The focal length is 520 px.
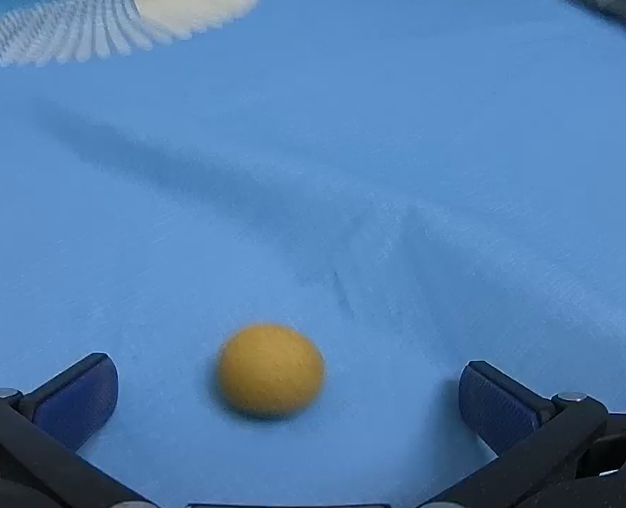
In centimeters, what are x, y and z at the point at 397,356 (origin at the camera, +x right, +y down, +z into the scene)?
(2.5, 3.0, 15.1)

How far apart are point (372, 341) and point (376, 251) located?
0.129 feet

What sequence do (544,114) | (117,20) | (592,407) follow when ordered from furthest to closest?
1. (117,20)
2. (544,114)
3. (592,407)

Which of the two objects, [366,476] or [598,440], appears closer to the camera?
[598,440]

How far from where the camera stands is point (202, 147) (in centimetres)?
22.7

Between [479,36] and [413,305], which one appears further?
[479,36]

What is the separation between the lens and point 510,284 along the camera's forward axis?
17.3 cm

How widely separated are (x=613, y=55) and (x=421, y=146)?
289 millimetres

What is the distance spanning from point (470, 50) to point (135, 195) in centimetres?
25.9

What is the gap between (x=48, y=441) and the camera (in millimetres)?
72

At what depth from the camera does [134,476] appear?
0.119 meters

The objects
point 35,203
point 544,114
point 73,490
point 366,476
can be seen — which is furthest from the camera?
point 544,114

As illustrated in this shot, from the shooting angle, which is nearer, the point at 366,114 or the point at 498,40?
the point at 366,114

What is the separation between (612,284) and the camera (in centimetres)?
17.4

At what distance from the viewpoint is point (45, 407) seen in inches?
3.63

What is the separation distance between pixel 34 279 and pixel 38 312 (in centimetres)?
1.6

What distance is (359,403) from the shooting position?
0.458 feet

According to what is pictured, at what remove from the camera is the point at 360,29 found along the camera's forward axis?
35.1 centimetres

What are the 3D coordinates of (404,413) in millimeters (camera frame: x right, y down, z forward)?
(25, 44, 138)

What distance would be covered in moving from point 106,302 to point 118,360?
2.4 centimetres

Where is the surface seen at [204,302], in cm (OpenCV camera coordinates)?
(-3.4, 1.5, 16.4)

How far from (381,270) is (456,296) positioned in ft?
0.088

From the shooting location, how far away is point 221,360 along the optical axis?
0.137m
